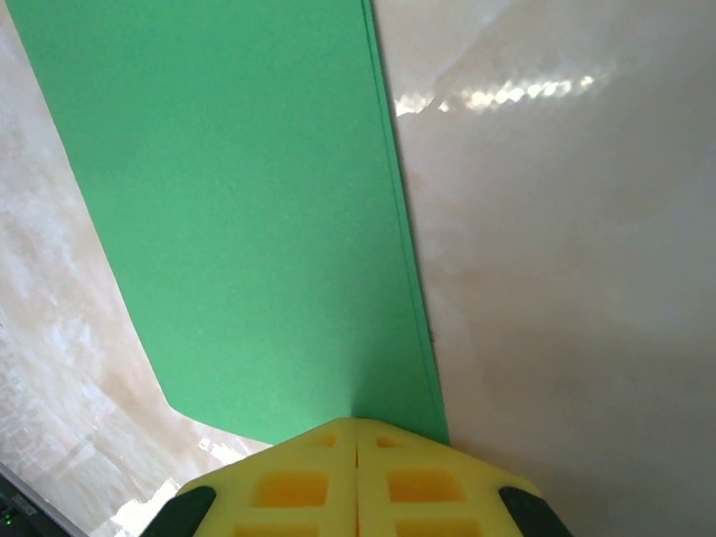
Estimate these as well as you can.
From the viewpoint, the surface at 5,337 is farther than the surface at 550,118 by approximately one hundred sixty-nine millimetres.
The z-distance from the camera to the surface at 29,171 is one hundred twenty-nine millimetres.
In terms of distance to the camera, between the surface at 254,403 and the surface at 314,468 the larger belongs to the surface at 254,403.
